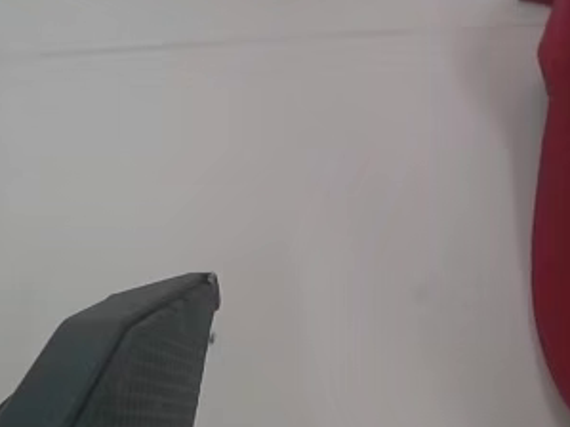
**Question:** How far away does the point at <504, 212> sit from the point where this was shot? Answer in cm. Digits only.
**Answer:** 24.9

**Question:** Is distance camera to the point at <414, 302> smaller than 30 centimeters? True or false?
**Answer:** true

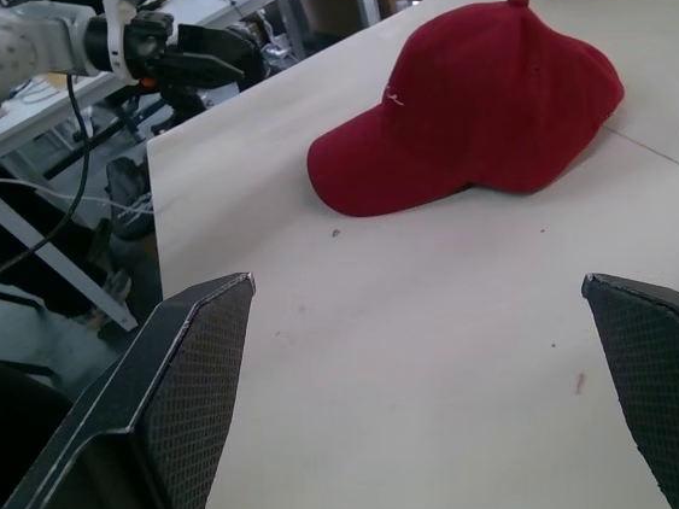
**Question:** How far away does the cap at <472, 109> sit from the point where this was shot? Answer in cm. Digits only.
**Answer:** 35.4

**Question:** Is distance camera to the point at <197, 460> smaller than 3 centimeters? True or false?
**Answer:** false

